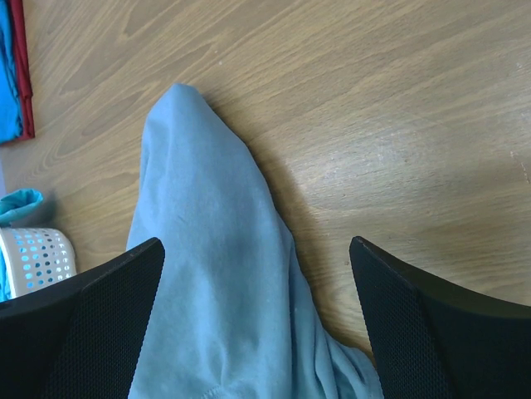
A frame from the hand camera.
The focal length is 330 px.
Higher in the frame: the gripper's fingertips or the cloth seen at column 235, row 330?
the gripper's fingertips
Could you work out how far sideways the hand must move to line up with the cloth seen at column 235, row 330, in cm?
1.5 centimetres left
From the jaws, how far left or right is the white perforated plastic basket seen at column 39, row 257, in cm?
29.8 centimetres left
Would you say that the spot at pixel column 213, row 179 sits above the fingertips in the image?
yes
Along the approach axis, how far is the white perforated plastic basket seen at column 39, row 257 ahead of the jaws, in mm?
around 141 millimetres
